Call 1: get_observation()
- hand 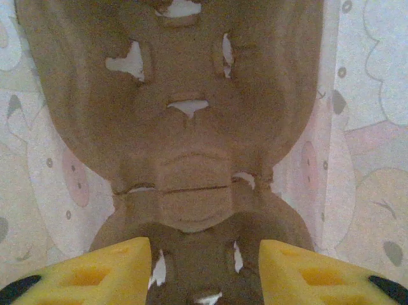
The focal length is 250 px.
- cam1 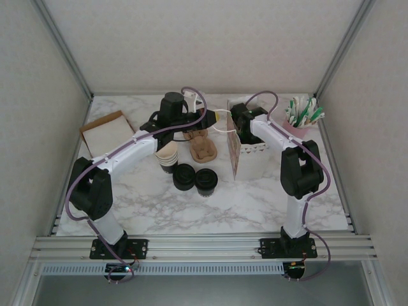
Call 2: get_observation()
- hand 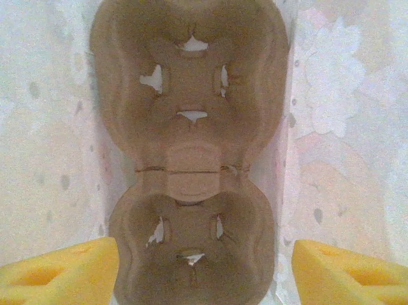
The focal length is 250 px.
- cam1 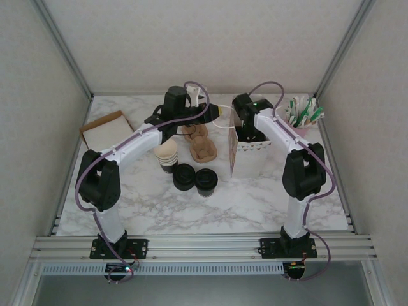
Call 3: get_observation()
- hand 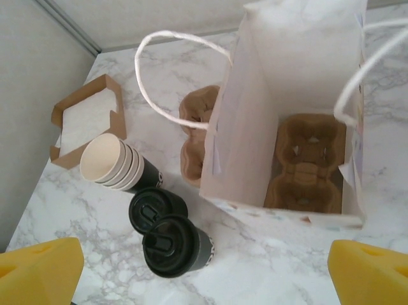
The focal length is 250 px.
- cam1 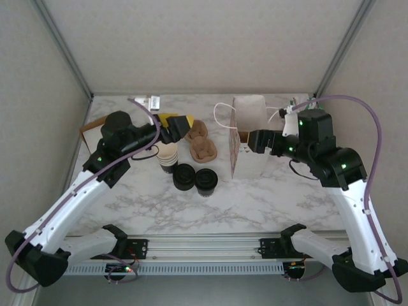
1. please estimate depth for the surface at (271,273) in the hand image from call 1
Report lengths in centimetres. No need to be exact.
8 cm
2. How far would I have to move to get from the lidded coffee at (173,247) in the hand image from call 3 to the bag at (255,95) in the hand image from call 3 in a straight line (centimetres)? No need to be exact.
23 cm
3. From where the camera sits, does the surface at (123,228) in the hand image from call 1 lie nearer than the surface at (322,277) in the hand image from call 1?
no
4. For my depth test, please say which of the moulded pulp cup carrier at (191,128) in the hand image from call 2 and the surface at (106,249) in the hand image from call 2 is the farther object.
the moulded pulp cup carrier at (191,128) in the hand image from call 2
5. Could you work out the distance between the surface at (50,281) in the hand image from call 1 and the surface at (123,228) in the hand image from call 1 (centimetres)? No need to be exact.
3 cm
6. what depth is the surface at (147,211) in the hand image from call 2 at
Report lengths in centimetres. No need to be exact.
17 cm
